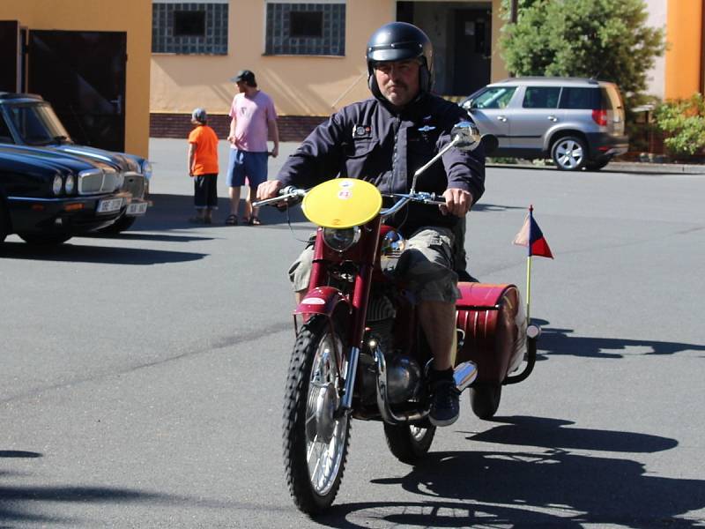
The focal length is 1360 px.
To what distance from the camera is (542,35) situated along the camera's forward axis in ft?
108

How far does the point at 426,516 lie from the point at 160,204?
49.7 ft

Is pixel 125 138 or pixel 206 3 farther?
pixel 206 3

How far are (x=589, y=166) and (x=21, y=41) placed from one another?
13.4m

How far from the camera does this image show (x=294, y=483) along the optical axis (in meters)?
4.82

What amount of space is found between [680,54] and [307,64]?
10.5 meters

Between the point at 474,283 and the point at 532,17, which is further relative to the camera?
the point at 532,17

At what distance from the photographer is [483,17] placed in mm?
41344

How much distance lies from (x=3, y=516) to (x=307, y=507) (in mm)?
1112

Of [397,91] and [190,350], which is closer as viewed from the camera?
[397,91]

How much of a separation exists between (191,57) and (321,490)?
35170 millimetres

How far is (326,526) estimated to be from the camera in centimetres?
493

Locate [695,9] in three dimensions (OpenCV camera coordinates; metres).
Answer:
(8.66, -6.43, 34.25)

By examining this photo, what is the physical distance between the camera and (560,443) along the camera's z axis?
6398mm

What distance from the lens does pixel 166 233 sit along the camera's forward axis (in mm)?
15805

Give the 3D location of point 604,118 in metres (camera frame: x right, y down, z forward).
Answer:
(5.27, -3.05, 28.42)

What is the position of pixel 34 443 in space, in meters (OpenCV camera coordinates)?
(-1.43, 0.80, 6.09)

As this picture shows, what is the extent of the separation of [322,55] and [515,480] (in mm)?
33578

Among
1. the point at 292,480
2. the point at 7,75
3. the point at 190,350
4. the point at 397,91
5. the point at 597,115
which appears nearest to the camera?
the point at 292,480

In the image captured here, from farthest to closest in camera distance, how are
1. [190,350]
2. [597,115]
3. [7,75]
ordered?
[597,115] > [7,75] > [190,350]

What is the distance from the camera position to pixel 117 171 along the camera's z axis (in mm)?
14258

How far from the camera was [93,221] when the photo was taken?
45.0 feet

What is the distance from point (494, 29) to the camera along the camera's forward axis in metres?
38.0
